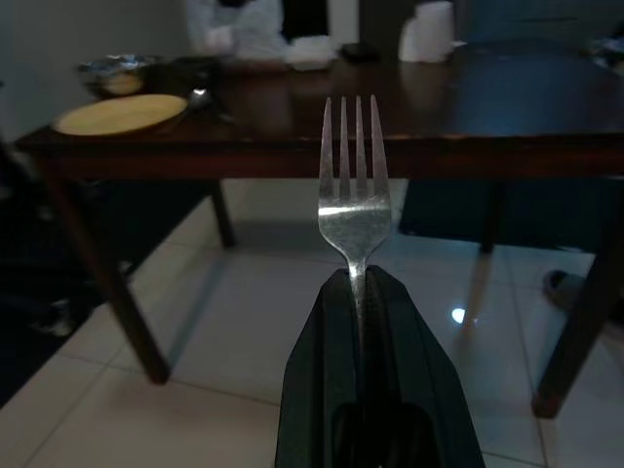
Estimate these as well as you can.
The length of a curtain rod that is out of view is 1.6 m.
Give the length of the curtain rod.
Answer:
1.6 m
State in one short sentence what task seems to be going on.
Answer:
The gripper is holding up a fork near a table, perhaps to place it there.
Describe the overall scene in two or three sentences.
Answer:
A dim room with a pale tiled floor has a dark wooden table standing in it. The table holds a round yellowish plate, a metallic bowl and some white items. In the foreground, a dark gripper holds a metal fork with its tines pointing up.
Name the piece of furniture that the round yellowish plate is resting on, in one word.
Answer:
Table
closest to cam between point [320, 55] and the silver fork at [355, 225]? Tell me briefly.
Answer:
The silver fork at [355, 225], I think.
